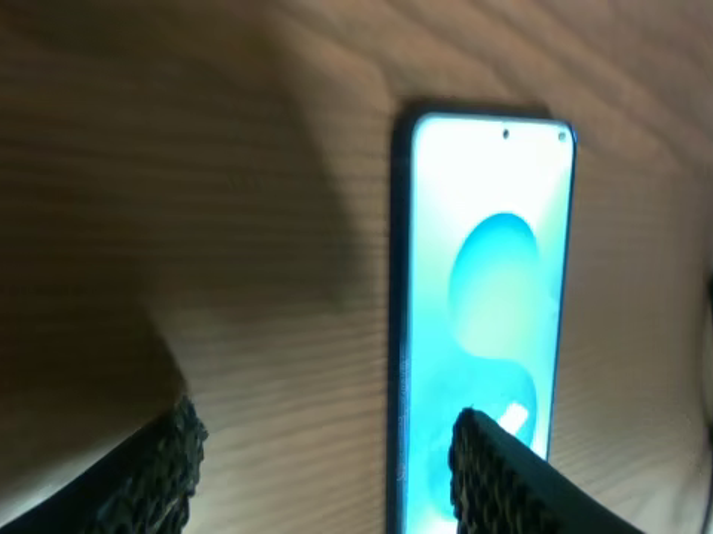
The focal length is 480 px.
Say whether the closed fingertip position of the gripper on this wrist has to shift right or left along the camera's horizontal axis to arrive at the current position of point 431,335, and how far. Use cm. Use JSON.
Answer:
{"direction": "right", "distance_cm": 2.8}

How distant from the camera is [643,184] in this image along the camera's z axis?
0.768 ft

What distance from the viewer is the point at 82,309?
8.9cm

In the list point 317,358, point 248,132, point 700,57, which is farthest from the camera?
point 700,57

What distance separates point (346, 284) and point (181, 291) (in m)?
0.04

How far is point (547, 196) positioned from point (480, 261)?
0.04 meters

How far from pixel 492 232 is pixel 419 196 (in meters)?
0.03

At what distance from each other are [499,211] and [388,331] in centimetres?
5.0

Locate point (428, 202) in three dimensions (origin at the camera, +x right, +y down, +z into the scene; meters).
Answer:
(0.019, -0.017, 0.132)

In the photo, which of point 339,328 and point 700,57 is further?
point 700,57

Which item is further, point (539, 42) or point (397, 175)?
point (539, 42)

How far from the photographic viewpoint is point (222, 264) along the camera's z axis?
10.6 centimetres

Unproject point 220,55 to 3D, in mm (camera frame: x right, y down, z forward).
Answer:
(-29, -44, 99)

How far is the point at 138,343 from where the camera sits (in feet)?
0.32

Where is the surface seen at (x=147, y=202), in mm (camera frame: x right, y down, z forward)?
(-42, -13, 94)

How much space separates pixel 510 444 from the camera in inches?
3.11

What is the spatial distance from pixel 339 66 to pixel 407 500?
125mm

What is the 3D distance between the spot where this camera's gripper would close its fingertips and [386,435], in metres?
0.06

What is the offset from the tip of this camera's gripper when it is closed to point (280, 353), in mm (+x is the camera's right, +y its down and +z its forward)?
(-12, -12, 25)

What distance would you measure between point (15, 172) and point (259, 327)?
0.193 ft

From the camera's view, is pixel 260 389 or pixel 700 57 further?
pixel 700 57

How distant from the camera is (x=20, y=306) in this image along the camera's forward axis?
83mm

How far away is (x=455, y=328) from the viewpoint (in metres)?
0.15

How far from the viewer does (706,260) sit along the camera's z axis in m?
0.30

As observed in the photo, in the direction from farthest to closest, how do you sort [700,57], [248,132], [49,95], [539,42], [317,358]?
1. [700,57]
2. [539,42]
3. [317,358]
4. [248,132]
5. [49,95]

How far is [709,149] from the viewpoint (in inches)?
10.97

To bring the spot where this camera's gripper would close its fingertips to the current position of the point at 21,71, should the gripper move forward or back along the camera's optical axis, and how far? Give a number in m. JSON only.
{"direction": "back", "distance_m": 0.017}
